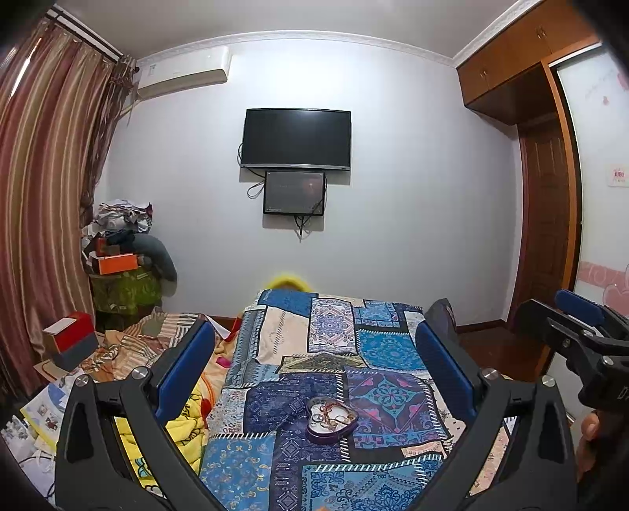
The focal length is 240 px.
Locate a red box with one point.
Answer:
(70,337)

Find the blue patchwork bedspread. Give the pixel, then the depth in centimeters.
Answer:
(385,346), 78.4 centimeters

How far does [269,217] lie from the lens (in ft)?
5.188

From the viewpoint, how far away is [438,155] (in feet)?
5.152

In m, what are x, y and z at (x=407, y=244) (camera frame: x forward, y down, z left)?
(1.659, -0.063, -0.662)

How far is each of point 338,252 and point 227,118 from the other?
1259mm

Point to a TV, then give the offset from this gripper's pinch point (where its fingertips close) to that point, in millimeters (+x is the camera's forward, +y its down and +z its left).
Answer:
(297, 140), offset (1316, -769, 118)

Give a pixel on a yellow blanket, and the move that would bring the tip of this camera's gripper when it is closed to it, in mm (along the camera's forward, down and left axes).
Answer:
[184, 424], offset (242, 340, 287)

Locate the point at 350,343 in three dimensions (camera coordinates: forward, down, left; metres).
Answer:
(0.787, 0.309, -0.118)

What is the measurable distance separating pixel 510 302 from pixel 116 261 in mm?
3170

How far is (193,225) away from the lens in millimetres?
1554

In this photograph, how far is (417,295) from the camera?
172.8cm

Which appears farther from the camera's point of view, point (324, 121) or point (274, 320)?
point (324, 121)

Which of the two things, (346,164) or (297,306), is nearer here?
(297,306)

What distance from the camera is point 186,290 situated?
1.618m

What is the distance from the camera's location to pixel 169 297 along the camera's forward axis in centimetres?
161.8

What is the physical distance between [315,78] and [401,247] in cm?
140.9

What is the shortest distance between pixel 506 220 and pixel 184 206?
8.803 feet

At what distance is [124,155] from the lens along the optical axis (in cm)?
142.2

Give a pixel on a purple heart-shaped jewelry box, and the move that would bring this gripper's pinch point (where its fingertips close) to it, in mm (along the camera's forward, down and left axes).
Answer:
[331, 420], offset (228, 264, -29)

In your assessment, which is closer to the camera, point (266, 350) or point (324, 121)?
point (266, 350)

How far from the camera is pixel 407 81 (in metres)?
1.469
